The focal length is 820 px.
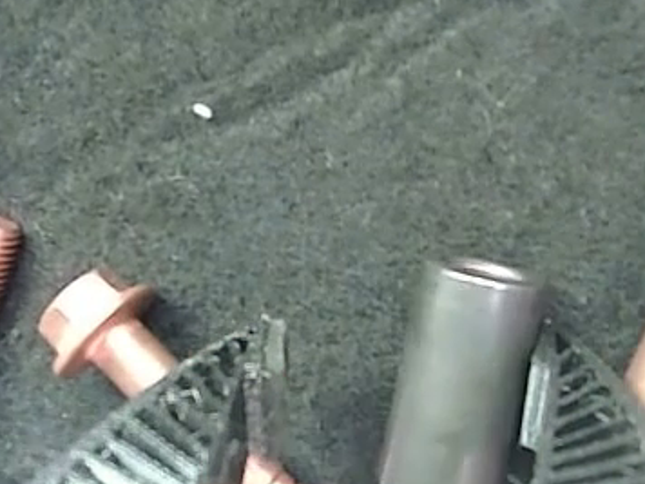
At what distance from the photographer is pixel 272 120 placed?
0.449 feet

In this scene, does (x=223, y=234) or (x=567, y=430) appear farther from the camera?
(x=223, y=234)

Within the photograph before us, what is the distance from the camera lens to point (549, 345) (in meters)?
0.12

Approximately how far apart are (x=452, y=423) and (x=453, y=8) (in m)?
0.06

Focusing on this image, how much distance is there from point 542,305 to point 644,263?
16mm

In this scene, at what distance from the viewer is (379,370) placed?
13.6 centimetres

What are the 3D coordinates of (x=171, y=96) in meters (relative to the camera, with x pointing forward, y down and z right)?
(0.142, -0.025, -0.026)

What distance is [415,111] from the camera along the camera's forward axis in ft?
0.43

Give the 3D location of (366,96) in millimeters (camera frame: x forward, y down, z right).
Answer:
(132, -23, 7)

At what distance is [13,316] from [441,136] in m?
0.09

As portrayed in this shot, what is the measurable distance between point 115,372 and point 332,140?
2.08 inches

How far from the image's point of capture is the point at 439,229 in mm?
131

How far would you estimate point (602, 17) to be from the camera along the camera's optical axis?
0.391 feet

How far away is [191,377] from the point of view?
0.375 ft

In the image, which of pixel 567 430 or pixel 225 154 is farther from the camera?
pixel 225 154

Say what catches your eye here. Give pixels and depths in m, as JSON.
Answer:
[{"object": "upright-looking dark sleeve", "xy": [464, 387], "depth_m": 0.119}]

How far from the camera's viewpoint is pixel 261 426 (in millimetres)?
119
